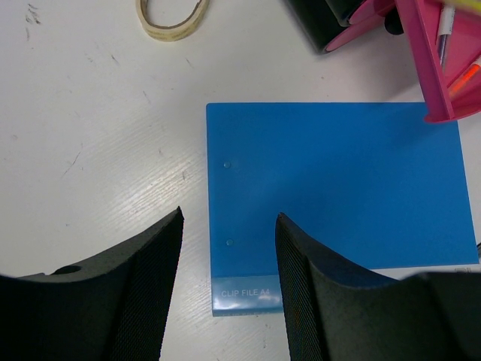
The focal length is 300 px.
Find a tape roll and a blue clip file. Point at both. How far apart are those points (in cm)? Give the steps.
Tape roll: pixel (172, 15), depth ≈ 34.7 cm
Blue clip file: pixel (330, 188), depth ≈ 34.5 cm
Offset across the image ≈ 27.7 cm
Depth offset = 34.7 − 34.5 = 0.2 cm
Straight-line distance = √(offset across the image² + depth offset²) = √(27.7² + 0.2²) = 27.7 cm
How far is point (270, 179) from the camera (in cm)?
34.0
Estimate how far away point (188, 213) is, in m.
0.338
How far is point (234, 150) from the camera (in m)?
0.339
